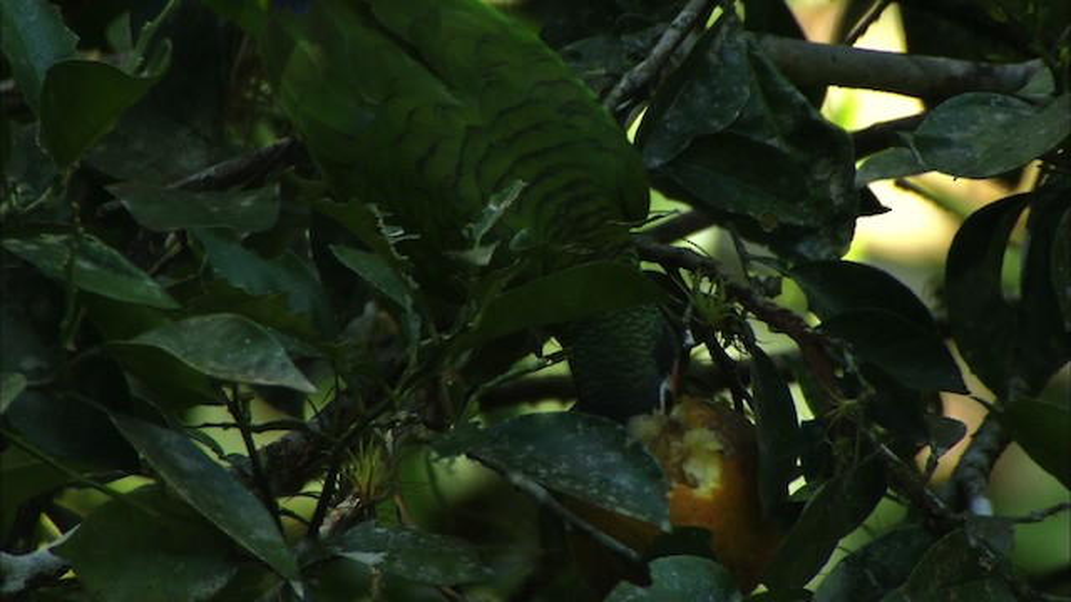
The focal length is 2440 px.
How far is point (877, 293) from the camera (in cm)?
84.0
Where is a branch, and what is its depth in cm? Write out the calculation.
Pixel: (892, 71)
Opposite edges: (758, 44), (1026, 81)
Size in the image = √((1026 - 758)² + (81 - 44)²) = 271 px
Physical size ≈ 10.8 cm
Depth = focal length × physical size / size in the image = 2440 × 10.8 / 271 = 97.2 cm
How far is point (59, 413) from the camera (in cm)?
69.8
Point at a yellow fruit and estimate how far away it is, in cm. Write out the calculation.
Pixel: (696, 492)
Opposite edges: (603, 587), (753, 425)
Size in the image = √((753 - 603)² + (587 - 425)²) = 221 px
Physical size ≈ 7.1 cm
Depth = focal length × physical size / size in the image = 2440 × 7.1 / 221 = 78.4 cm
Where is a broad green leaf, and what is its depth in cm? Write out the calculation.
Pixel: (755, 154)
Opposite edges: (675, 76), (847, 246)
Size in the image = √((847 - 675)² + (246 - 76)²) = 242 px
Physical size ≈ 8.8 cm
Depth = focal length × physical size / size in the image = 2440 × 8.8 / 242 = 88.7 cm
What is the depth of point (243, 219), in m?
0.802
